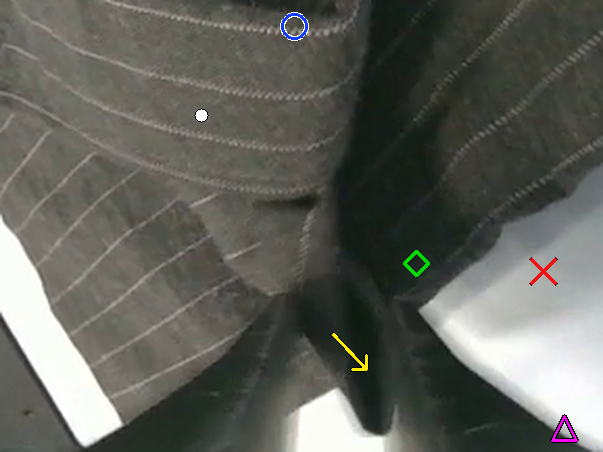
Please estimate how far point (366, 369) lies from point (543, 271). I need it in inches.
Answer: 1.8
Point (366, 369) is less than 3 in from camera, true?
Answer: no
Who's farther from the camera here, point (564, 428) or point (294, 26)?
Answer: point (564, 428)
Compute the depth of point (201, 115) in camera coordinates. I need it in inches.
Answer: 5.7
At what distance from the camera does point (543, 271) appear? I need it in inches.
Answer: 6.6
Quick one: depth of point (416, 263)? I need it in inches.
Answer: 6.0
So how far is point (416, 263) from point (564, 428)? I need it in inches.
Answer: 2.3
